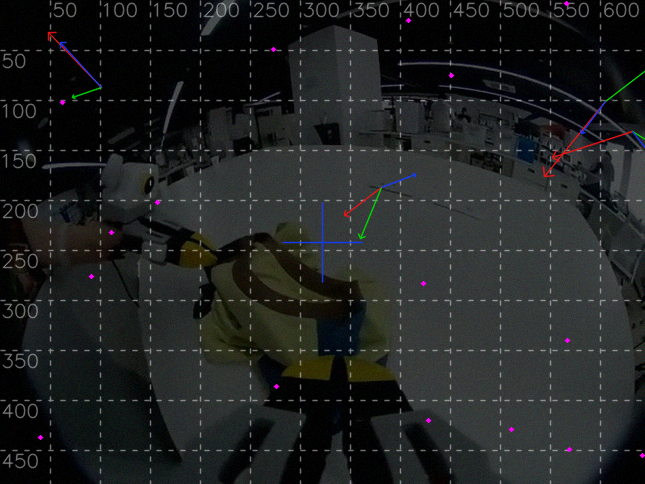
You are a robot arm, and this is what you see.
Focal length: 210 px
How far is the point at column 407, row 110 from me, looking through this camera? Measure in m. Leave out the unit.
1.88

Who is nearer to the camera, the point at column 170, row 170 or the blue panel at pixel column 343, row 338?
blue panel at pixel column 343, row 338

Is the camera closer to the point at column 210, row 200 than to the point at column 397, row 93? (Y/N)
Y

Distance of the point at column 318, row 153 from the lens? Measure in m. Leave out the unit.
1.05

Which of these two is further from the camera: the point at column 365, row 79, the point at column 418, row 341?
point at column 365, row 79

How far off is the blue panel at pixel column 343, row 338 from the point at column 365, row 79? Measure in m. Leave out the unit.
3.48

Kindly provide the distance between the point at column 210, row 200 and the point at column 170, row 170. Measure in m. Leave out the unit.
5.02

